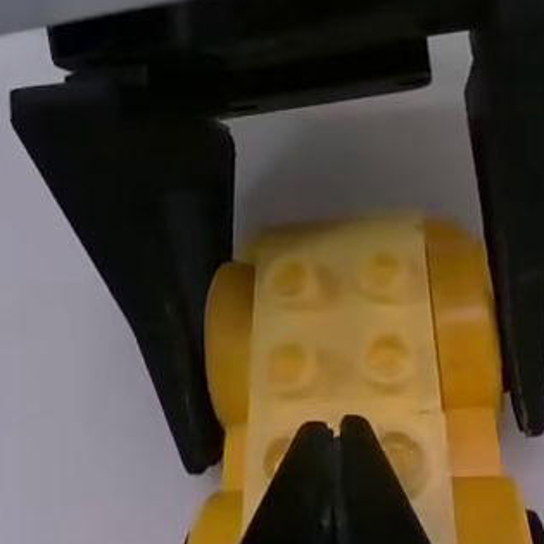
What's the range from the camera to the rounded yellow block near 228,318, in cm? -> ~12 centimeters
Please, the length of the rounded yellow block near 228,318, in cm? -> ~3 centimeters
